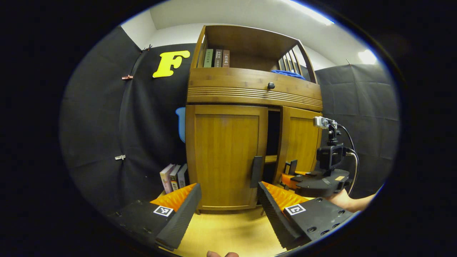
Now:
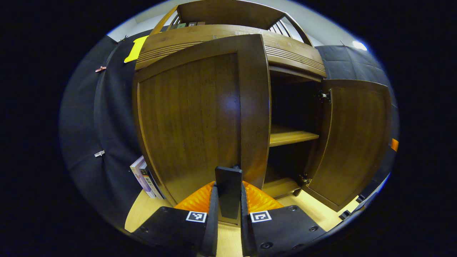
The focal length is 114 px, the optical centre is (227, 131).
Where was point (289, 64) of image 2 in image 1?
[292, 105]
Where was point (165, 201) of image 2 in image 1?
hidden
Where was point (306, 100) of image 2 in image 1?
hidden
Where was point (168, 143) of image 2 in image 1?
[215, 158]
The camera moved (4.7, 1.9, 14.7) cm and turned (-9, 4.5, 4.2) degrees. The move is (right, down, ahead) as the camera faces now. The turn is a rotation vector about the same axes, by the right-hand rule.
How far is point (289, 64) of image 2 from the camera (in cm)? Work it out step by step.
In image 1: (292, 105)
Lens distortion: too large to triangulate
Depth by eye ~ 21.2 cm
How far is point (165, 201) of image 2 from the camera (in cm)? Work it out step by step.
In image 1: hidden, so can't triangulate
Depth by eye ~ 42.2 cm
